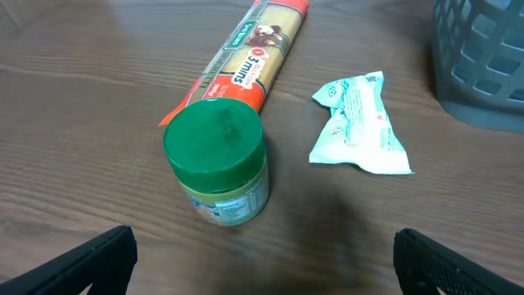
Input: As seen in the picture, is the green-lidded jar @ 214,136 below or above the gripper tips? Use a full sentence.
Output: In the picture, the green-lidded jar @ 214,136 is above the gripper tips.
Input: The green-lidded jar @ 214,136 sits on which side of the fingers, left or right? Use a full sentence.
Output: Relative to the end effector, the green-lidded jar @ 214,136 falls on the left.
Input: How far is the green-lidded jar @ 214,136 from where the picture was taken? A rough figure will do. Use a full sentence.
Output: The camera is separated from the green-lidded jar @ 214,136 by 17 centimeters.
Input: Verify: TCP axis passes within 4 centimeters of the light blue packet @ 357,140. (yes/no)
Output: No
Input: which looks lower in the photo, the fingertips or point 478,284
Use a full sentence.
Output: In the photo, point 478,284 appears lower than the fingertips.
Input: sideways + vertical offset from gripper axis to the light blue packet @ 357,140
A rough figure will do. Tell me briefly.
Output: The gripper should go 8 centimeters right and 2 centimeters down.
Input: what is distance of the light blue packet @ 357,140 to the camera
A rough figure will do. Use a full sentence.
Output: Measured from the camera, the light blue packet @ 357,140 is 22 centimeters away.
